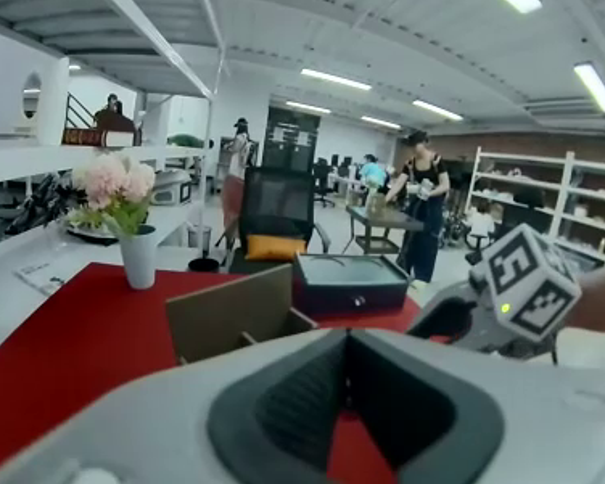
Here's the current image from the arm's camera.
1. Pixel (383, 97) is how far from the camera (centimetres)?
403.2 cm
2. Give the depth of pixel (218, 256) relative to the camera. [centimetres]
237.0 cm
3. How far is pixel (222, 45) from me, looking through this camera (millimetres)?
1494 mm
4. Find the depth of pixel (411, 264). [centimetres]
233.0 cm
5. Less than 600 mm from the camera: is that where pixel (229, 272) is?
No
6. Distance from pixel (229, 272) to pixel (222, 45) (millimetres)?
1672 mm
